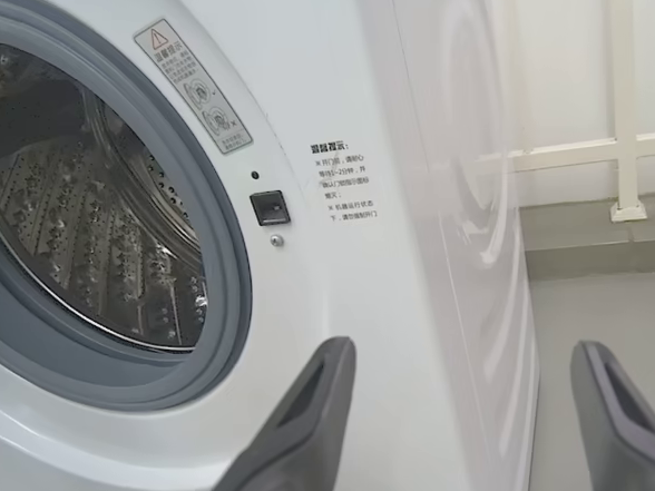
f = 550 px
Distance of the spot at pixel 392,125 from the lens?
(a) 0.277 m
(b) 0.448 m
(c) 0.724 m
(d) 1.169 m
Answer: (a)
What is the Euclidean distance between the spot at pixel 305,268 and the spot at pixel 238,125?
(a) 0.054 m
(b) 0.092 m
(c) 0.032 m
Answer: (b)
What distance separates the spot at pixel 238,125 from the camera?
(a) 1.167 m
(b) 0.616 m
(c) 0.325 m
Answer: (c)
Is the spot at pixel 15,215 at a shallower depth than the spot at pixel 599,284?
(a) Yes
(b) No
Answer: (a)
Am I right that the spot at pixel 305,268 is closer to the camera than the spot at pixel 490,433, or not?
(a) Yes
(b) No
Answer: (a)
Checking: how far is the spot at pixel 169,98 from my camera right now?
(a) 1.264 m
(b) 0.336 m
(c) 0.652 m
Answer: (b)
